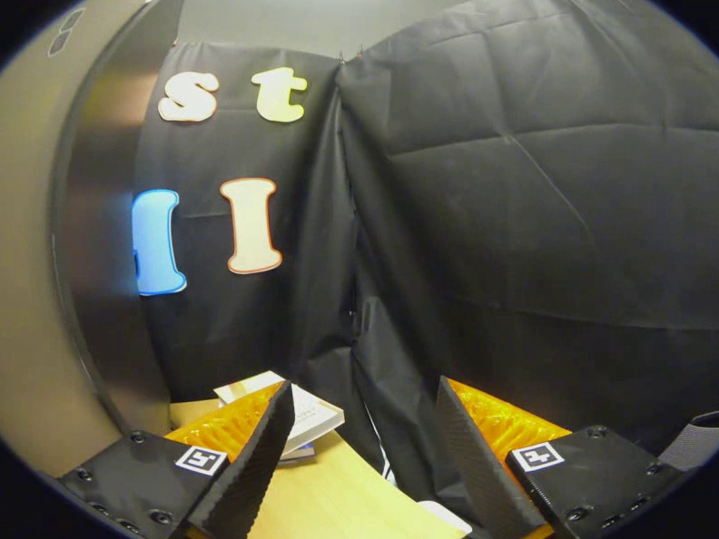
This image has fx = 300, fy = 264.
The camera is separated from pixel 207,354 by 67 centimeters.
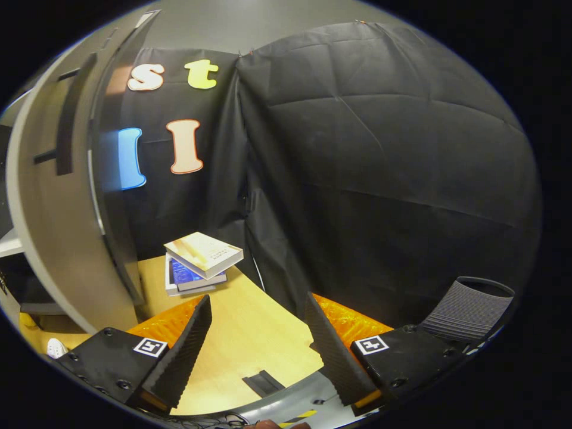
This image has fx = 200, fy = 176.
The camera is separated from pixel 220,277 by 54 centimeters.
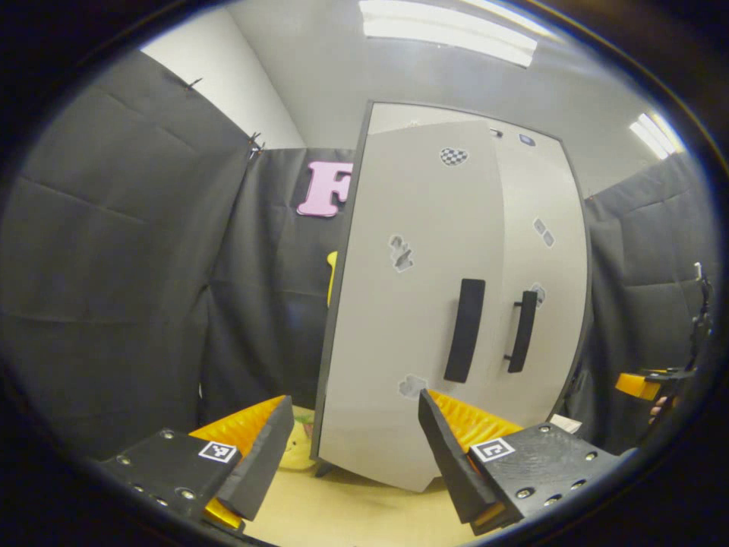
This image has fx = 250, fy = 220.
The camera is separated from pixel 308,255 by 104 centimeters.
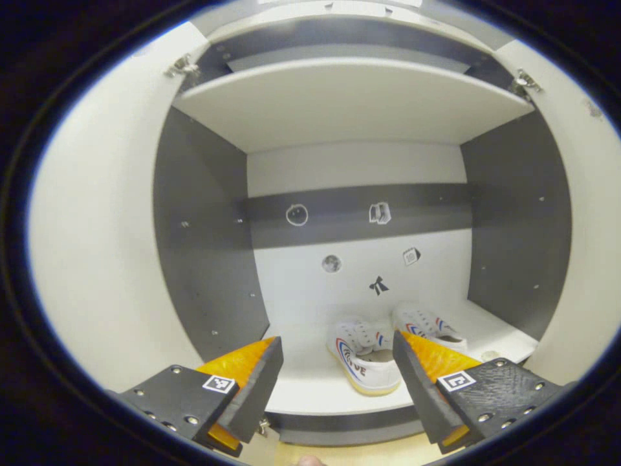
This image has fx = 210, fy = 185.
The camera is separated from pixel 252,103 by 23 centimeters.
